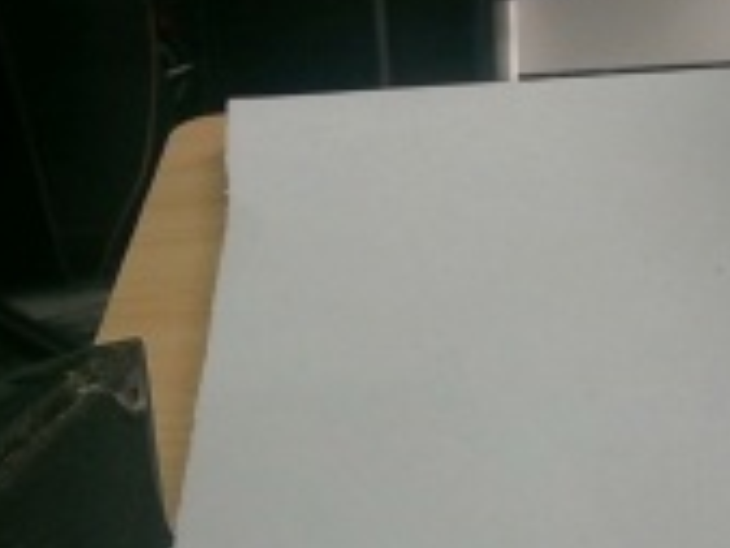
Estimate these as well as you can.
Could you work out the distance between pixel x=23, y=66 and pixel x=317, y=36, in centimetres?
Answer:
~50.4 centimetres
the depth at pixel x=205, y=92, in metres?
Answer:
~1.737 metres
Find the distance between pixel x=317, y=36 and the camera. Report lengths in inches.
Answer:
~69.4 inches
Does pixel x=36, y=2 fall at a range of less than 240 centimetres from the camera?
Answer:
yes
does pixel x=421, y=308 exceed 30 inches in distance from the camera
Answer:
no
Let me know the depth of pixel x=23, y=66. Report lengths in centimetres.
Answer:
~151.2 centimetres
